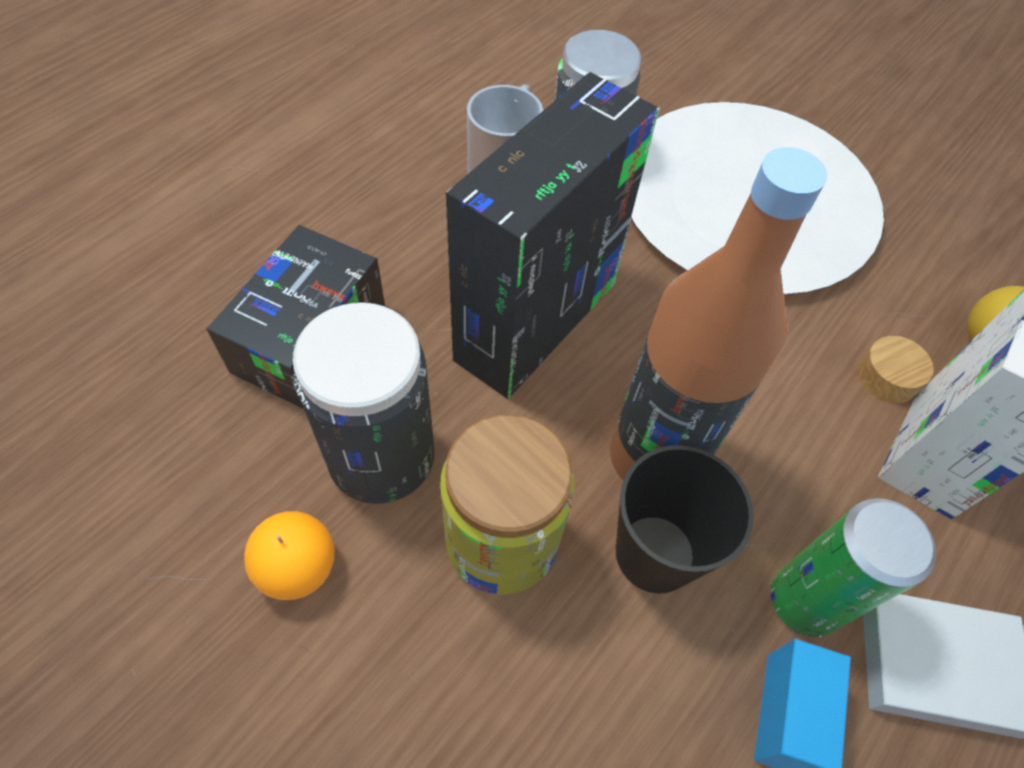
please estimate depth for the bottle at (719, 322)
[mm] Roughly is fine. Number only.
408
Find out if the spot at pixel (417, 217) is farther than 1100mm from the camera
nope
Compared with the jar at (367, 400), is the plate at (719, 178) farther from the camera?
yep
How much is the distance from the jar at (367, 400) to the bottle at (719, 322) in mm? Roughly is fine. Number only.
207
